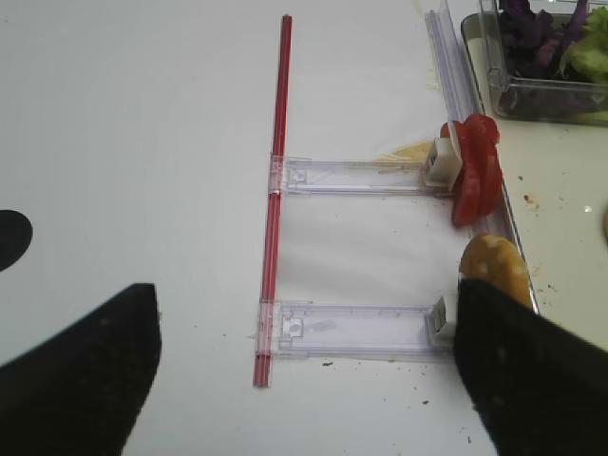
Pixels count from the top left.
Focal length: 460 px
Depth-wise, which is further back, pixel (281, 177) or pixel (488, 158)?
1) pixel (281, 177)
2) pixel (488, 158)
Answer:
1
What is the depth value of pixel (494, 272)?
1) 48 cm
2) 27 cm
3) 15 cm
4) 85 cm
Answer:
2
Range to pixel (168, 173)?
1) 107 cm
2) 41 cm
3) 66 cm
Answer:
2
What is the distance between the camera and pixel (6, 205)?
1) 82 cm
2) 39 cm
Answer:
2
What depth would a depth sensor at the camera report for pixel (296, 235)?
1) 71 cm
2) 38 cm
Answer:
2
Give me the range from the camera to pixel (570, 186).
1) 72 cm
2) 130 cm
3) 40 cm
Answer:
3
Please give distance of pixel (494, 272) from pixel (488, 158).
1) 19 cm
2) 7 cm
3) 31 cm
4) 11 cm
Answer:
4
